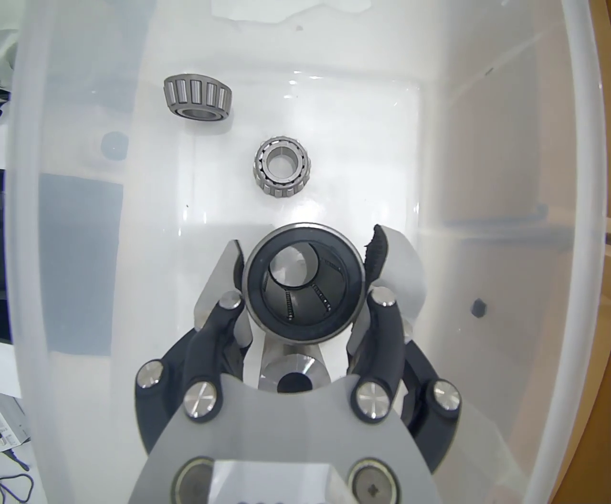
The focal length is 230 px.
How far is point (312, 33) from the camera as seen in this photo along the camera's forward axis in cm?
12.6

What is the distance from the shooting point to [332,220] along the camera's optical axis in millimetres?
161

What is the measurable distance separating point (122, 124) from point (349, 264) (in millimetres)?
172

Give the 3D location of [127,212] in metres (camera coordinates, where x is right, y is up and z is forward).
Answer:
(-0.115, 0.020, 0.151)

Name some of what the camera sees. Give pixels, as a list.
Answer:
- smooth round metal tube [334, 286]
- linear bearing [304, 306]

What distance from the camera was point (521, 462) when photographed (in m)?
0.09

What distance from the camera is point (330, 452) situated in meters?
0.05

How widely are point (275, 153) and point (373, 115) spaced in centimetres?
7.6

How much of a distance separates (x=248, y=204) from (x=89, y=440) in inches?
8.66

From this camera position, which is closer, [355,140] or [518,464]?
[518,464]

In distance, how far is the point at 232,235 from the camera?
6.17 inches

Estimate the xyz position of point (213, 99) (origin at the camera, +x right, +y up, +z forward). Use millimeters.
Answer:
(-47, 79, 124)

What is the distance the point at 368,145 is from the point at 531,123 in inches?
3.52

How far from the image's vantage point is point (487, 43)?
4.12 inches

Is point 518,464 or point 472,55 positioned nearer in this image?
point 518,464

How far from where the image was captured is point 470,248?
122 millimetres

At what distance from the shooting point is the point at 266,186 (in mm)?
147

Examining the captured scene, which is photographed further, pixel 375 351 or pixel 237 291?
pixel 237 291
